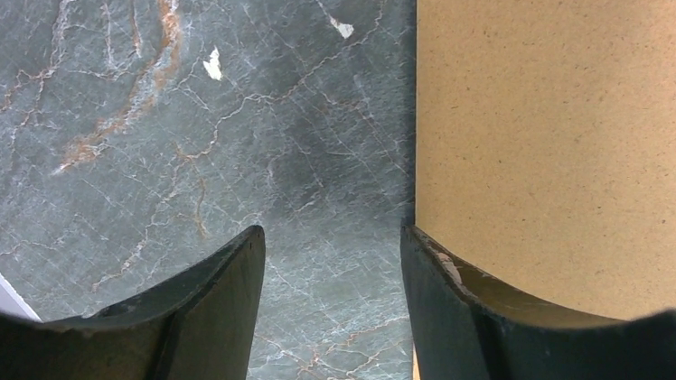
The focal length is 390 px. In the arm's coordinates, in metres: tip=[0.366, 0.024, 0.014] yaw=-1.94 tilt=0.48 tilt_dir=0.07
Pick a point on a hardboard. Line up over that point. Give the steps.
Hardboard: at (566, 51)
Spot straight below the gripper: (336, 223)
Gap right in the image ~ 0.068 m
Gap up in the image ~ 0.067 m
Image right, in the arm's axes = (cos(yaw), sin(yaw)) = (cos(-1.94), sin(-1.94)) = (-0.361, -0.933)
Image up, in the arm's axes = (-sin(yaw), cos(yaw)) = (0.933, -0.361)
Move = gap right * image right + gap up * image up = 0.068 * (-0.361, -0.933) + 0.067 * (0.933, -0.361) = (0.038, -0.088) m
Goal = tip + move = (0.366, 0.024) + (0.038, -0.088) = (0.404, -0.064) m
Distance to move = sqrt(0.038**2 + (-0.088)**2) = 0.096 m
Lined up before moving (within 0.02 m)? 0.096 >= 0.02, so no
